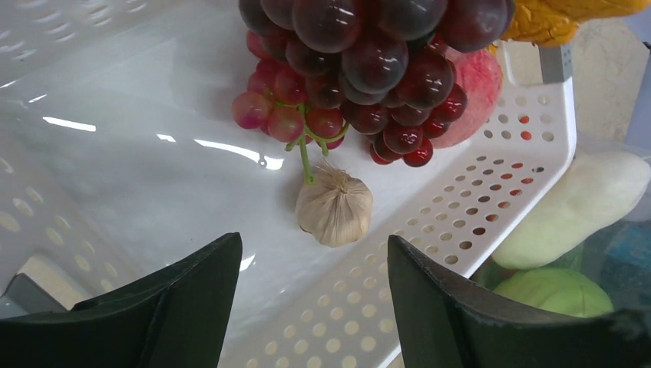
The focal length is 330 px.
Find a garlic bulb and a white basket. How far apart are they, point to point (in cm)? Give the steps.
Garlic bulb: pixel (335, 201), depth ≈ 19.3 cm
White basket: pixel (118, 91), depth ≈ 15.7 cm
Offset in the image plane ≈ 11.8 cm
Depth offset = 19.3 - 15.7 = 3.6 cm
Straight-line distance = sqrt(offset in the image plane^2 + depth offset^2) = sqrt(11.8^2 + 3.6^2) = 12.3 cm
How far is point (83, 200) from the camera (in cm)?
15.9
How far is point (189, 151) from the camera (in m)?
0.179
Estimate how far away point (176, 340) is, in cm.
8.5
